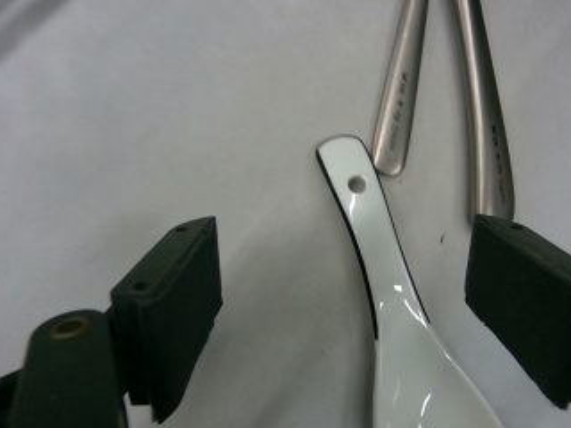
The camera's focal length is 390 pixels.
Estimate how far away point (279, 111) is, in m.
0.137
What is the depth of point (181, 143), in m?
0.131
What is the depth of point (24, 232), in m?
0.121
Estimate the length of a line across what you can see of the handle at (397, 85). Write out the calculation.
True size: about 1.2 cm
Edge pixels: (386, 84), (416, 89)
Size in pixels = sqrt((416 - 386)^2 + (89 - 84)^2) = 30 px
